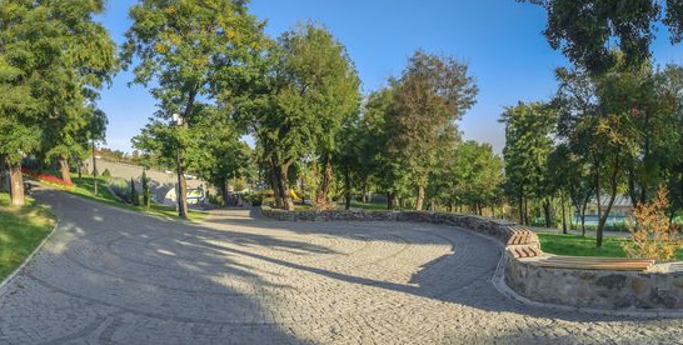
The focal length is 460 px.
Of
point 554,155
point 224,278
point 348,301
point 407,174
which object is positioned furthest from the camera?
point 407,174

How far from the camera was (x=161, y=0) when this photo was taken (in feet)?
92.1

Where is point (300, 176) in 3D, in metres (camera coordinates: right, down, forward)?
(-3.82, 0.39, 43.36)

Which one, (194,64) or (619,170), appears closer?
(619,170)

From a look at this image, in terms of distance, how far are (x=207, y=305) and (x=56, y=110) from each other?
736 inches

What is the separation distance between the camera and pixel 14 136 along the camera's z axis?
65.5 feet

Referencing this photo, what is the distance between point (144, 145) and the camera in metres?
27.7

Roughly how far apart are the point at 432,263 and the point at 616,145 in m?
9.08

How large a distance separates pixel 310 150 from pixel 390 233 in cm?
1345

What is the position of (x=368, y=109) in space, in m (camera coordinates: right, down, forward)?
(2.19, -5.21, 38.13)

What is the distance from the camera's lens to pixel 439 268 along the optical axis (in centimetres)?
1202

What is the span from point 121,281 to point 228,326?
4300 mm

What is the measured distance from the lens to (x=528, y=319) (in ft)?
24.0

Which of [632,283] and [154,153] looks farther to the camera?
[154,153]

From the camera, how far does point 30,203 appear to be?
2380cm

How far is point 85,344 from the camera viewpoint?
255 inches

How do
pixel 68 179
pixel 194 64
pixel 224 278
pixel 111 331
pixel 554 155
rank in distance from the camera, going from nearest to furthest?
pixel 111 331 → pixel 224 278 → pixel 554 155 → pixel 194 64 → pixel 68 179

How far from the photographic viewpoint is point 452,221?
71.2 ft

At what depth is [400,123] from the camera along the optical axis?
30075 millimetres

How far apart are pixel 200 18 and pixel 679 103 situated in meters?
25.5

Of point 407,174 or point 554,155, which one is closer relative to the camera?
point 554,155

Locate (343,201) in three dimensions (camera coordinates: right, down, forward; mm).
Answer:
(200, 3653, 58559)

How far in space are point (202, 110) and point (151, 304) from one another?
74.1 ft
